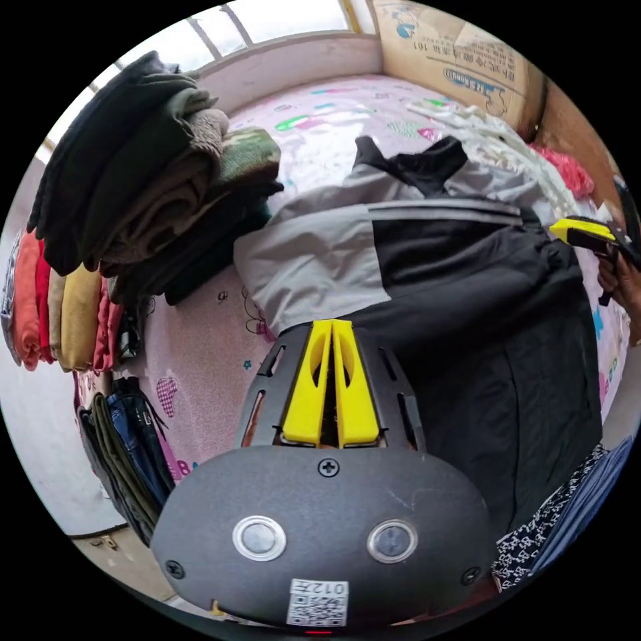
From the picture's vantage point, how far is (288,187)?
295 mm

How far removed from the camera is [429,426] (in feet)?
0.57

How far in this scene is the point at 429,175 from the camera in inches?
9.07

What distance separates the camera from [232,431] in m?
0.23

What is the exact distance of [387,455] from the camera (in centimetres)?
4.9

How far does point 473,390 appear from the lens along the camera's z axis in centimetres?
16.9

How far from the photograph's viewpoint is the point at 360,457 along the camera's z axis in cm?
4.9
